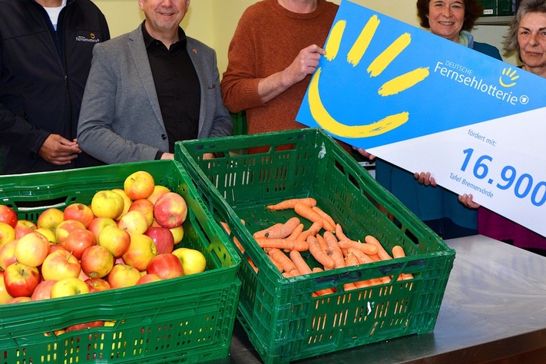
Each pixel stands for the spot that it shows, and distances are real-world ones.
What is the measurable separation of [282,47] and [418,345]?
1.52m

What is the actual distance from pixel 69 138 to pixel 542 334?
1.97 meters

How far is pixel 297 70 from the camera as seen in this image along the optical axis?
2.47 meters

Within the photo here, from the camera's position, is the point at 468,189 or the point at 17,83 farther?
the point at 17,83

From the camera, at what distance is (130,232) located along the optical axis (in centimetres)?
153

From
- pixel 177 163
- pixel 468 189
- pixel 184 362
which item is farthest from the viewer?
pixel 468 189

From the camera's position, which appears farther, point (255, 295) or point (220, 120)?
point (220, 120)

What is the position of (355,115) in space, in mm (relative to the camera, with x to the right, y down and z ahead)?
(266, -215, 2428)

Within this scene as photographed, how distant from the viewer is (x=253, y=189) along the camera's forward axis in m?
1.95

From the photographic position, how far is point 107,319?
4.13ft

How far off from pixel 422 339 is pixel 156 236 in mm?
578

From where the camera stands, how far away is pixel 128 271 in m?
1.42

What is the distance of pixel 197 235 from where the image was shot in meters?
1.57

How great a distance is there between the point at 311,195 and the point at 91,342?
85cm

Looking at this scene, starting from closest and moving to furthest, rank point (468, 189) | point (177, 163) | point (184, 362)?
1. point (184, 362)
2. point (177, 163)
3. point (468, 189)

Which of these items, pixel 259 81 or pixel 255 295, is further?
pixel 259 81

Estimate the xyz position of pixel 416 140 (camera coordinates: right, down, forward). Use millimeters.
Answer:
(455, -130, 2374)

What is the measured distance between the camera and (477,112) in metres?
2.29

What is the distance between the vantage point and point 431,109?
2.35 m

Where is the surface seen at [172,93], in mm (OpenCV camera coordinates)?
(-340, -301, 2583)

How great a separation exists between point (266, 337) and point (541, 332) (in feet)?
1.93

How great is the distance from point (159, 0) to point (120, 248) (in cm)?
124

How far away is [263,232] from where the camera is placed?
1725 mm
